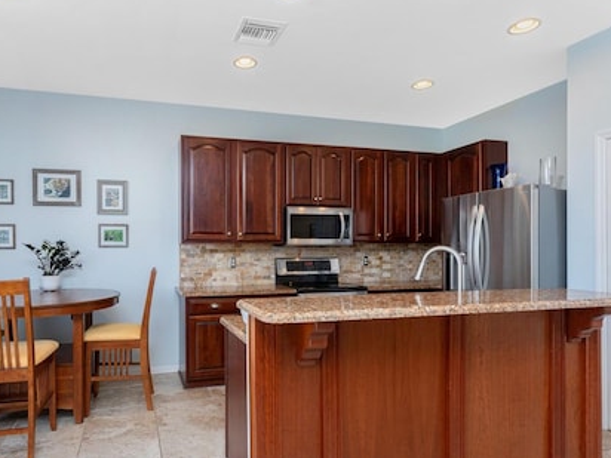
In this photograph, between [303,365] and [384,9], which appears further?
[384,9]

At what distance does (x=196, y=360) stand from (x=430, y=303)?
260cm

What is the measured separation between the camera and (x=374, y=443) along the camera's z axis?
5.49 ft

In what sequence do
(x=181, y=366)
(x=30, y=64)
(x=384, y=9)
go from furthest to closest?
(x=181, y=366)
(x=30, y=64)
(x=384, y=9)

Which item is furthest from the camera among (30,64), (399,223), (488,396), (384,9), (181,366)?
(399,223)

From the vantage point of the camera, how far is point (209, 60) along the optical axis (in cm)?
322

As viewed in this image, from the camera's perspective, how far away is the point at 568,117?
10.8 feet

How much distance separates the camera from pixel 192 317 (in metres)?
3.63

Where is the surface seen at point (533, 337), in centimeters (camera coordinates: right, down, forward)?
(97, 47, 195)

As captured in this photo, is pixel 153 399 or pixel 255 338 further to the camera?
pixel 153 399

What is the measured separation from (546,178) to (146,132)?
3.41m

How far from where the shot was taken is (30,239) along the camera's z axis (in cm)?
368

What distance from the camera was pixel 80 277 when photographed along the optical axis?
3816 millimetres

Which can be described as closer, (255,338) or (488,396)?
(255,338)

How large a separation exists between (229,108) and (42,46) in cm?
181

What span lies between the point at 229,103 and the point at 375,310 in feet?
10.8

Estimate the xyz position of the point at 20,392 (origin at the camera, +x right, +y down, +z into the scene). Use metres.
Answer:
(-1.95, 1.11, 2.76)

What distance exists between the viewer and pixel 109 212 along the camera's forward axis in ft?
12.9

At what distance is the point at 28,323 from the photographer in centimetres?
229

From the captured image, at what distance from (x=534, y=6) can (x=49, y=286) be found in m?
3.93

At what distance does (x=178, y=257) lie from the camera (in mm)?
4150

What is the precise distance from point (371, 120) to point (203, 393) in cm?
332

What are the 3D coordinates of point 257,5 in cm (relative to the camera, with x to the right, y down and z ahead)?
(-28, -126, 252)
